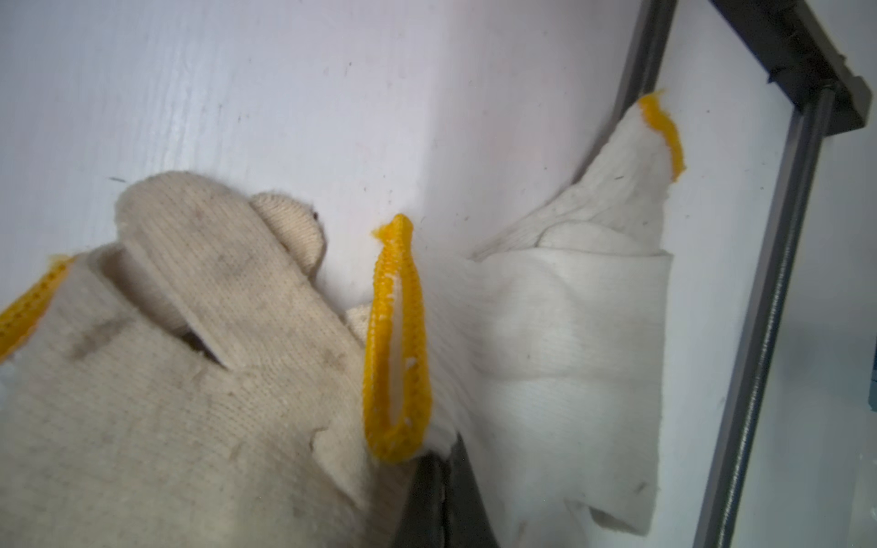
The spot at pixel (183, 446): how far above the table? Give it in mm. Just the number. 23
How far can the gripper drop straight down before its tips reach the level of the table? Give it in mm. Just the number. 41
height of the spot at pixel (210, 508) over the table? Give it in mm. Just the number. 26
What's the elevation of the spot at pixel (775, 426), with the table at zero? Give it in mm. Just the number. 0
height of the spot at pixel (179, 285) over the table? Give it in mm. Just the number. 16
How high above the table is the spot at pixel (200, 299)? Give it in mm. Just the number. 17
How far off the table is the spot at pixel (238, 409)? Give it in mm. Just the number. 22
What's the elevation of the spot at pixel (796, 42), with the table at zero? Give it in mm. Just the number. 16
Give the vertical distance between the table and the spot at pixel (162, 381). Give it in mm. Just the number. 19
